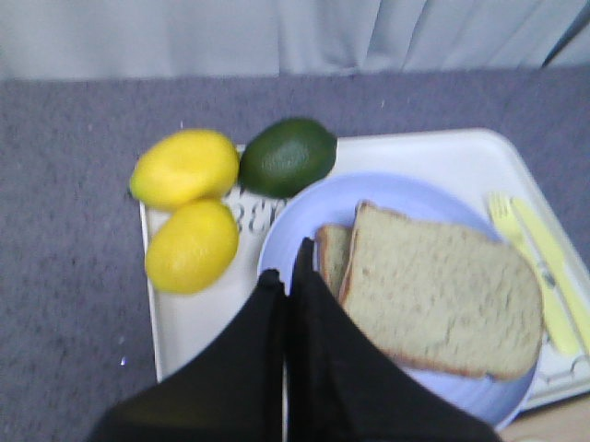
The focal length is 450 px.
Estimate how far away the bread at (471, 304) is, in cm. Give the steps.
Physical span ≈ 14.2 cm
Edges: (346, 273), (541, 322)
Apparent span = √((541 − 346)² + (322 − 273)²) = 201 px
Distance from the camera = focal length × physical span ÷ apparent span = 450 × 14.2 ÷ 201 = 31.8 cm
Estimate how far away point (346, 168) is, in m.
0.436
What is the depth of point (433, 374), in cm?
34.9
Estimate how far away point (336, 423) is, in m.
0.061
